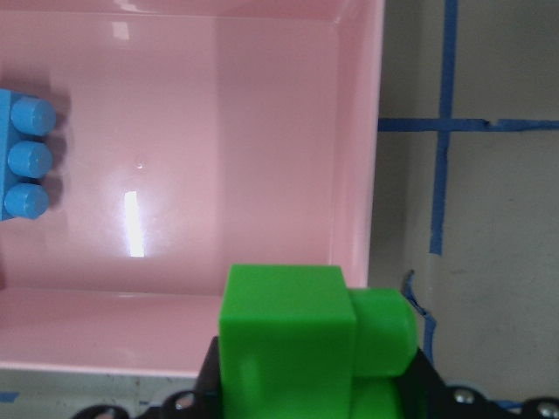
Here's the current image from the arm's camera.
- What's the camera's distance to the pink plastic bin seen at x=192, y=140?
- 31.8 centimetres
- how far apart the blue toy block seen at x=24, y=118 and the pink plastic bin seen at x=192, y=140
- 12.0 centimetres
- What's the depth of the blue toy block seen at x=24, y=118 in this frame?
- 29.3 centimetres
